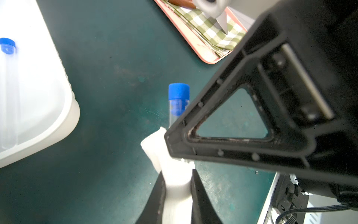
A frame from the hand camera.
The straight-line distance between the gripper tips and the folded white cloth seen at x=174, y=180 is 1.4 cm.
